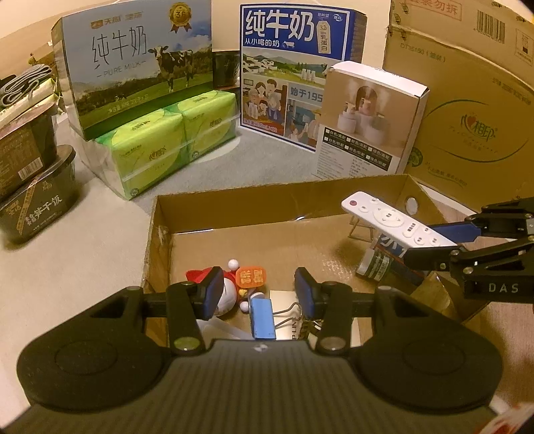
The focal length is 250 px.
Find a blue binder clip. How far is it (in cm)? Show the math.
Position in the image: (262, 316)
Edges: (250, 319), (273, 316)
Size in the image = √((273 - 250)² + (319 - 316)²) = 23 px
Physical size ≈ 2.0 cm
Distance from the camera = focal length · physical size / size in the image = 250 · 2.0 / 23 = 21.7 cm
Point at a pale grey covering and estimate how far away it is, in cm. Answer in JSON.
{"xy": [267, 160], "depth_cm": 43.8}
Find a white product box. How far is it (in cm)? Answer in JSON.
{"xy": [370, 120], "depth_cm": 29.0}
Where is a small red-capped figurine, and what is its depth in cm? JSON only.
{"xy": [230, 284], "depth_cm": 21.3}
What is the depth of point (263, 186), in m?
0.276
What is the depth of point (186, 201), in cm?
27.0
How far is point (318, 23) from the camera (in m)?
0.310
